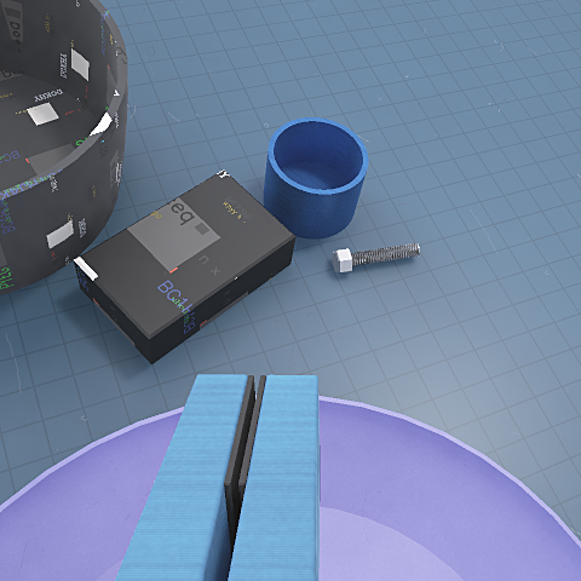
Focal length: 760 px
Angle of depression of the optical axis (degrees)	58 degrees
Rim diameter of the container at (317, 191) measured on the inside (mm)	31 millimeters
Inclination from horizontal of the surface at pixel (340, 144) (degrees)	90 degrees
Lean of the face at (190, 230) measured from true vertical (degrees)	90 degrees
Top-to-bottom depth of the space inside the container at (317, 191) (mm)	22 millimeters
